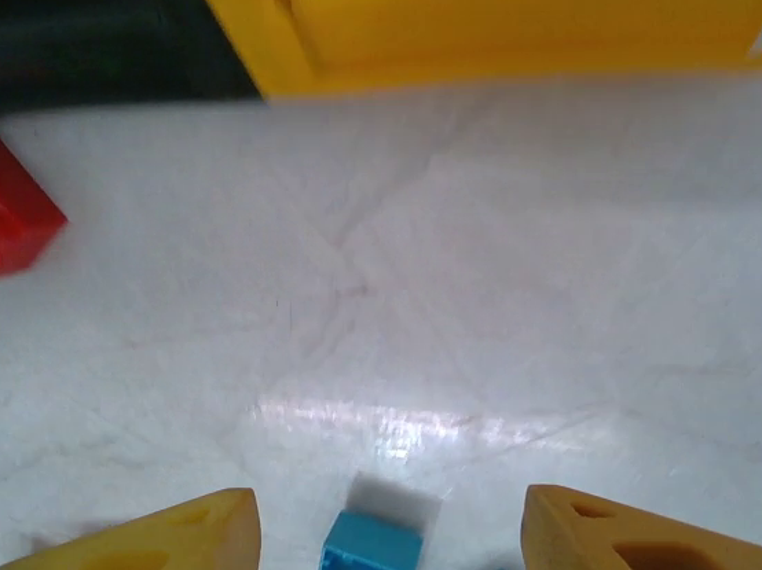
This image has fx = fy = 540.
Suppose two grippers wait at opposite side edges of the image. Which one, right or left, has the shorter reach to the red lego seen at <3, 219>?
A: right
B: left
Answer:
B
In this photo, which way should my eyes move to go from the blue brick seen at <369, 555> to the red lego seen at <3, 219>, left or right?
A: right
B: left
Answer:
B
